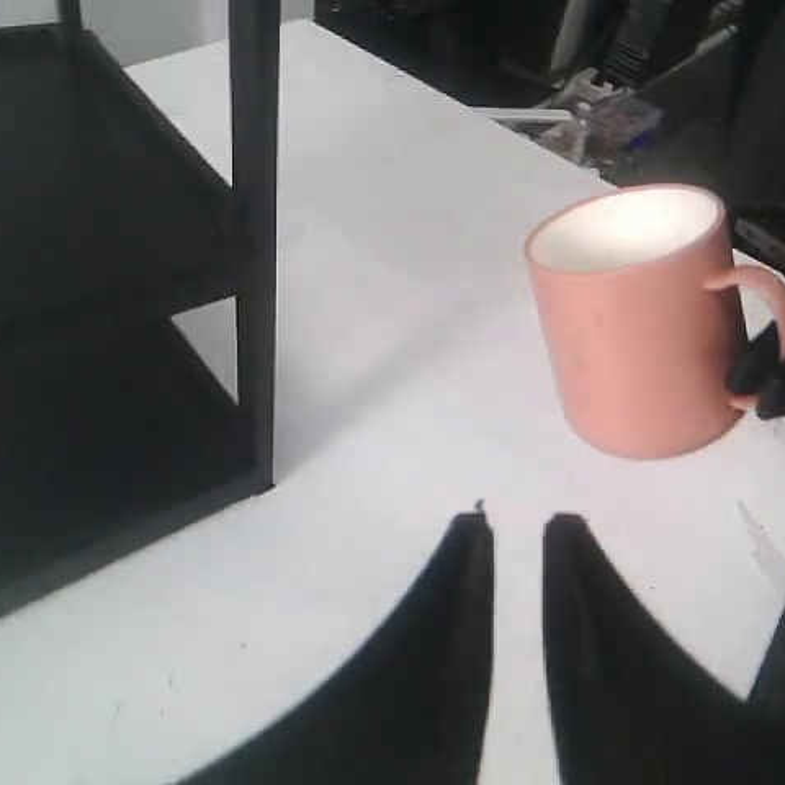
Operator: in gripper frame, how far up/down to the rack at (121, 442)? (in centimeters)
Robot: down 14.4 centimeters
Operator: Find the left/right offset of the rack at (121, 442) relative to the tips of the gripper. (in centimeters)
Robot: left 23.0 centimeters
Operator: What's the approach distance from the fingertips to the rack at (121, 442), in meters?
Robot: 0.330 meters
